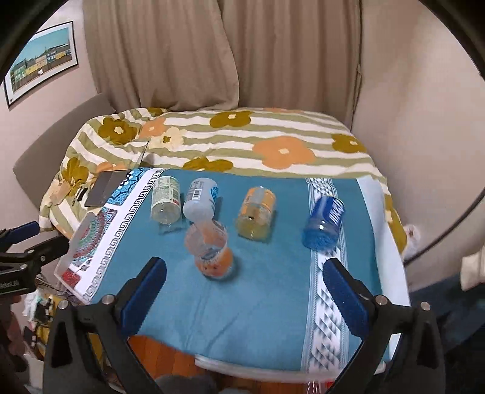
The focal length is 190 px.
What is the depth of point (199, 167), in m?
0.81
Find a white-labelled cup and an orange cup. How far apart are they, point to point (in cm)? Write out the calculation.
White-labelled cup: pixel (201, 198), depth ≈ 33.2 cm
Orange cup: pixel (216, 263), depth ≈ 25.2 cm
Difference across the image ≈ 10.2 cm
Depth difference = 33.2 − 25.2 = 8.0 cm
Straight-line distance = √(difference across the image² + depth difference²) = √(10.2² + 8.0²) = 13.0 cm
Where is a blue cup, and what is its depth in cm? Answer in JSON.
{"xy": [324, 221], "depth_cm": 28.3}
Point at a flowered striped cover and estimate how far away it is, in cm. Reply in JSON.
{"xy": [242, 142], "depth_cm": 90.1}
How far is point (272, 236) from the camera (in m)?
0.34
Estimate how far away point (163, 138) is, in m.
1.02
